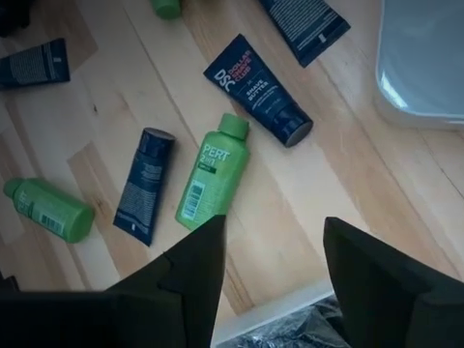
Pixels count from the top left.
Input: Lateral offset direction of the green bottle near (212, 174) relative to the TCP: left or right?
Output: Left
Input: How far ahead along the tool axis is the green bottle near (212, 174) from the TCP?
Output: 137 millimeters
